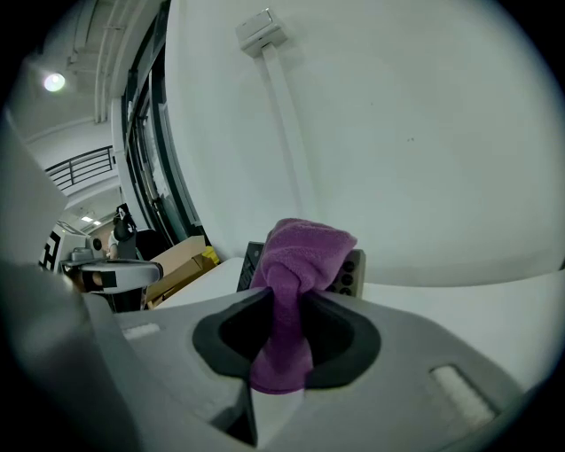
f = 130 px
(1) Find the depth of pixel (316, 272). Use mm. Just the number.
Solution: 98
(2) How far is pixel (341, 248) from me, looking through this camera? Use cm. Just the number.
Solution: 9.9
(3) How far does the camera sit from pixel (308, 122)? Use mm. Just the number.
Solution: 182
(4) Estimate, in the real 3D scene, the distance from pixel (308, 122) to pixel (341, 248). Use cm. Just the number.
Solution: 20.2
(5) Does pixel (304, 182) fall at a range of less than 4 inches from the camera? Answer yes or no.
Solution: no
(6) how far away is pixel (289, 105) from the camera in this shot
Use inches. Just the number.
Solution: 7.1
